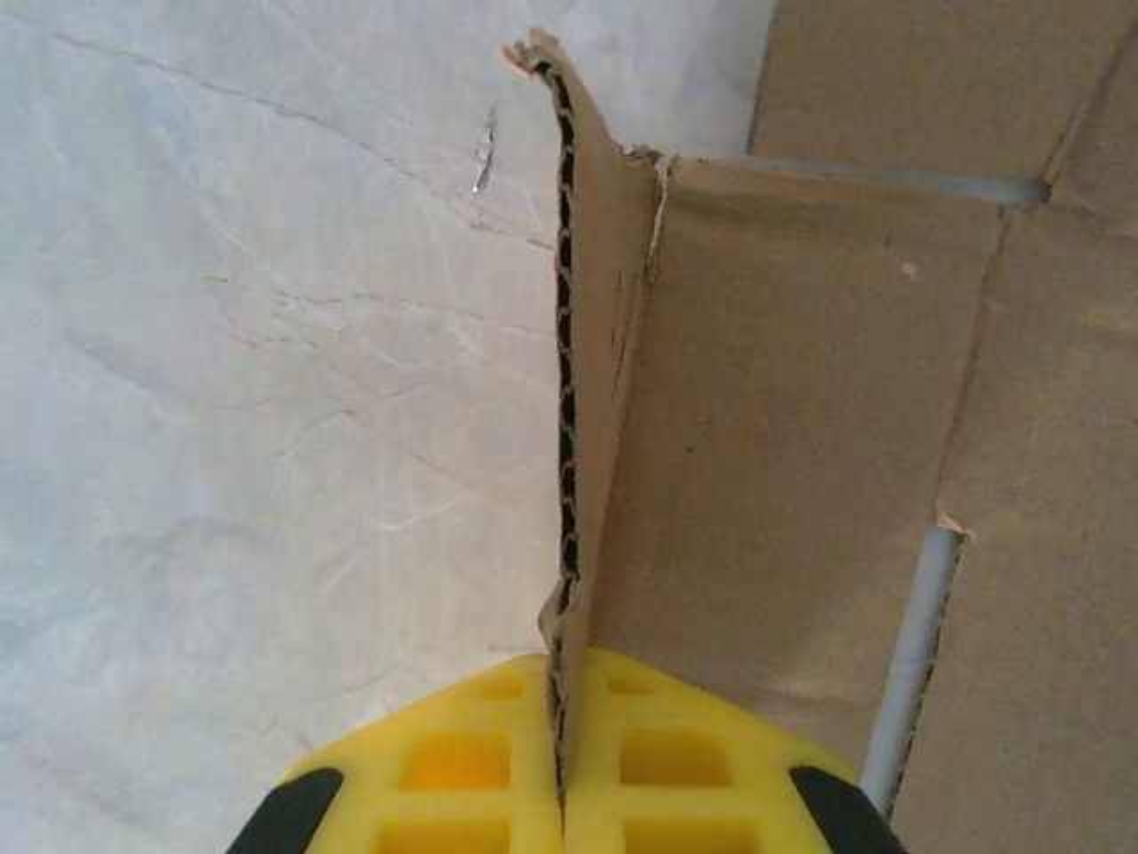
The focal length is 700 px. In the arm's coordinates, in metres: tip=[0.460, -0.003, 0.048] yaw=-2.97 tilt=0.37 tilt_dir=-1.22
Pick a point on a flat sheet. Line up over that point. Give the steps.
Flat sheet: at (801, 392)
Where the gripper would land: (574, 620)
Error right in the image: about 0.036 m
Error up in the image: about 0.039 m
Image right, in the arm's axes = (cos(yaw), sin(yaw)) = (cos(-2.97), sin(-2.97)) = (-0.985, -0.171)
Image up, in the arm's axes = (-sin(yaw), cos(yaw)) = (0.171, -0.985)
Move = error right * image right + error up * image up = 0.036 * (-0.985, -0.171) + 0.039 * (0.171, -0.985) = (-0.029, -0.045) m
New position = tip + move = (0.460, -0.003) + (-0.029, -0.045) = (0.431, -0.048) m
Distance to move = sqrt((-0.029)^2 + (-0.045)^2) = 0.054 m
Lined up before the move (within 0.02 m)? 0.054 >= 0.02, so no
